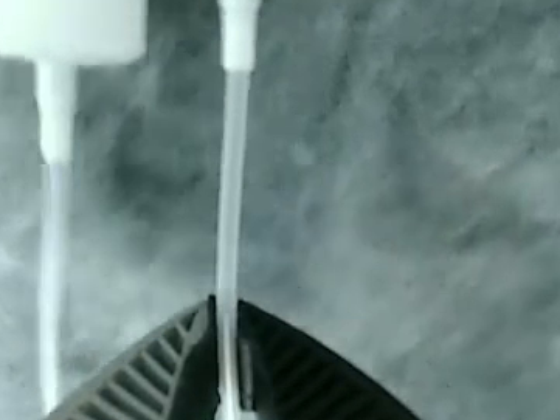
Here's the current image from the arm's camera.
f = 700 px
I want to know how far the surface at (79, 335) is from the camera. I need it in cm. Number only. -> 13.8
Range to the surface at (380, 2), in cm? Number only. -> 11.0
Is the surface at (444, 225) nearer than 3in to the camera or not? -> no
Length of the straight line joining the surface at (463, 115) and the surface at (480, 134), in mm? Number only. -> 5
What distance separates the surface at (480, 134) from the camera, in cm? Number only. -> 12.0
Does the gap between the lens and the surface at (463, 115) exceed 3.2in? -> yes
